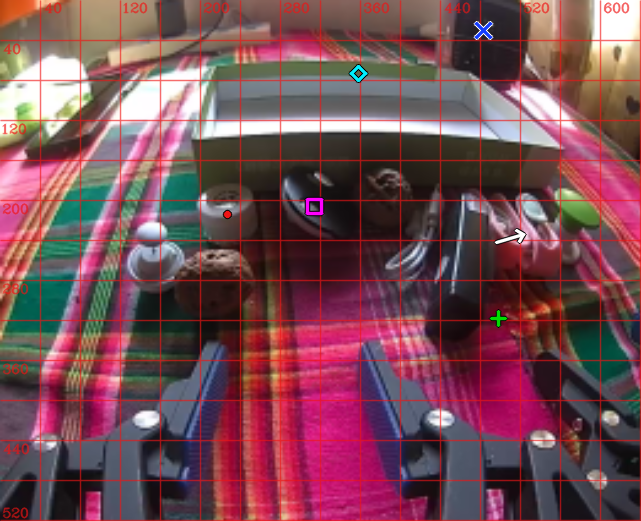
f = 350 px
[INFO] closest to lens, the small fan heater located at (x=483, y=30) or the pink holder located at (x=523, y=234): pink holder
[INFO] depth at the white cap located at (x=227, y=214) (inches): 6.0
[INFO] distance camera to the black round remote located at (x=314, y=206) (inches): 6.3
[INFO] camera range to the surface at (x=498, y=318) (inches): 5.7
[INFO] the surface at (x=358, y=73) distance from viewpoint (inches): 11.2
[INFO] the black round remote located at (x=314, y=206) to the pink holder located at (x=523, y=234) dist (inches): 4.3
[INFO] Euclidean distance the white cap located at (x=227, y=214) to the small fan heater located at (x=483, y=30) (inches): 15.0
